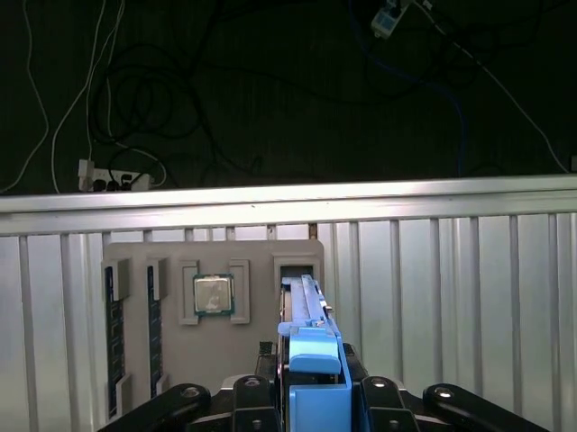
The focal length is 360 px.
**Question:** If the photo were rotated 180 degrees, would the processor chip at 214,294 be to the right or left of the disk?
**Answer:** Right

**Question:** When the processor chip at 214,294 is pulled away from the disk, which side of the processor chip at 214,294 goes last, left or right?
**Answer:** Right

